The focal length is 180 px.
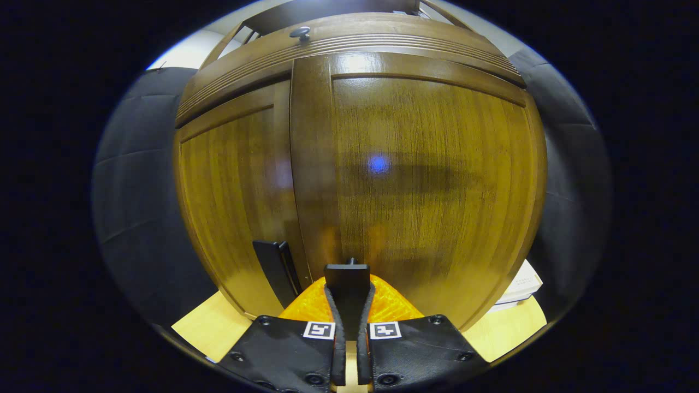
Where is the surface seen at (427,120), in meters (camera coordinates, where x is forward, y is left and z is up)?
(0.106, -0.056, 0.066)

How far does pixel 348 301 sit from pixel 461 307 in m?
0.192

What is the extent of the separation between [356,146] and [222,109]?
0.154 metres

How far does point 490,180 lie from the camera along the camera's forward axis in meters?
0.110

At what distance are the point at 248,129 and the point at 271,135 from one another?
0.098 feet

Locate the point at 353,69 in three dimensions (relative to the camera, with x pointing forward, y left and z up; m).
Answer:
(0.100, -0.002, 0.118)

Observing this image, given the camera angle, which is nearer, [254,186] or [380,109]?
[380,109]

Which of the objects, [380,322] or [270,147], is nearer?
[380,322]

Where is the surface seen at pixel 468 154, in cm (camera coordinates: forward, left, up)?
(10.8, -9.1, 4.0)

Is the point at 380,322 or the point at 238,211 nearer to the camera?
the point at 380,322

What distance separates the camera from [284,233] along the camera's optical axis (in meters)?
0.151

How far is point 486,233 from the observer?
0.125 m

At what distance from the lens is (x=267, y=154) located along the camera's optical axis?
0.425ft

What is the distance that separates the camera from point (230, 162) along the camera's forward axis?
14.0 centimetres

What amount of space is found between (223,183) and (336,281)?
156 millimetres

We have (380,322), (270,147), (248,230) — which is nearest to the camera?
(380,322)

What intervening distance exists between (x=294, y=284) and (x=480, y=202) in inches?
7.97

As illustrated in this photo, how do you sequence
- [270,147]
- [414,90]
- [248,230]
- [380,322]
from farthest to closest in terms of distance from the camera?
[248,230] → [270,147] → [414,90] → [380,322]

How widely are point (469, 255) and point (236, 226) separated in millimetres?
247

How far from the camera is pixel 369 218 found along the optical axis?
0.447 feet

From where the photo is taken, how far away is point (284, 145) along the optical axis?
0.124m

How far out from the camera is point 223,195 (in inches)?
6.06

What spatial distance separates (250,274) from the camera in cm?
18.7
